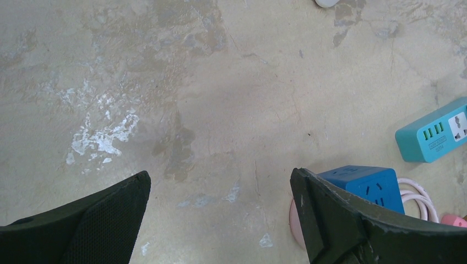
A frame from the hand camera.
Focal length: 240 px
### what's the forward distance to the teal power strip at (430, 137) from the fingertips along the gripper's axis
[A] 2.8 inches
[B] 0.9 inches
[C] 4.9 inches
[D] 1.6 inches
[C] 4.9 inches

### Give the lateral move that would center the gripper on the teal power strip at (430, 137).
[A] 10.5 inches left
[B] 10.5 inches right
[B] 10.5 inches right

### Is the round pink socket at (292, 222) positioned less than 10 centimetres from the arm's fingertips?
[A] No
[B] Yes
[A] No

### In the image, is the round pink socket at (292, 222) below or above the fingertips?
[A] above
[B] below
[B] below

